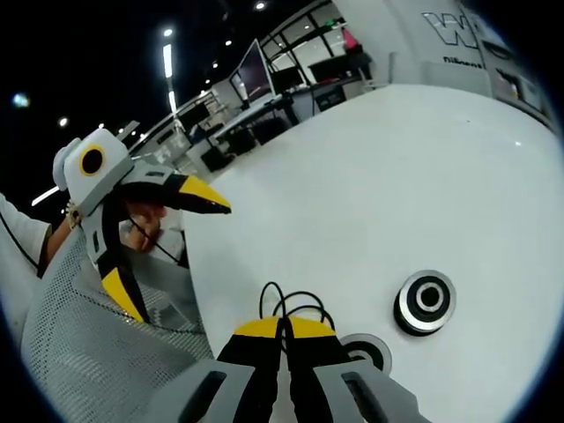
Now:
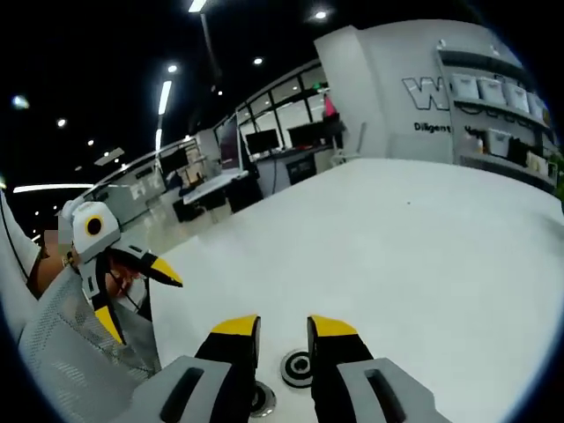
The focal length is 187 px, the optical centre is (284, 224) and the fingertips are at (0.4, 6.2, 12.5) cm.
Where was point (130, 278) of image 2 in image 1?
[156, 218]
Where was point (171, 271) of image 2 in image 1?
[211, 193]
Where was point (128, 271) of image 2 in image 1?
[150, 210]
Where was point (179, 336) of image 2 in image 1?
[227, 281]
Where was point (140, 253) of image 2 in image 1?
[162, 177]
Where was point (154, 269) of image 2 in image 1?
[184, 193]
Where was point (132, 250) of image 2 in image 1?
[151, 177]
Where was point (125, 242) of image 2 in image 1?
[140, 171]
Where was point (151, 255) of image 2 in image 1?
[178, 175]
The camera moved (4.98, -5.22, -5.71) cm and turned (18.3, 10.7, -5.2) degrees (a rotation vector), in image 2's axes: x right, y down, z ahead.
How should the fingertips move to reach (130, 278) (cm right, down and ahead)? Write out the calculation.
Match in image 1: (156, 218)
Lens distortion: too large to triangulate
Depth ≈ 20.3 cm
Right of the camera ≈ -23.2 cm
Down from the camera ≈ 8.1 cm
From the fingertips = (right, down, depth) - fingertips = (-23.2, 8.1, 20.3) - (0.4, 6.2, 12.5) = (-23.6, 1.9, 7.8) cm
Between the fingers? no
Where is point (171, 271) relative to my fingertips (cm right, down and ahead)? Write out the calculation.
Match in image 1: (211, 193)
Lens distortion: too large to triangulate
Depth ≈ 18.9 cm
Right of the camera ≈ -13.5 cm
Down from the camera ≈ 5.7 cm
From the fingertips = (right, down, depth) - fingertips = (-13.5, 5.7, 18.9) - (0.4, 6.2, 12.5) = (-13.9, -0.5, 6.4) cm
Between the fingers? no
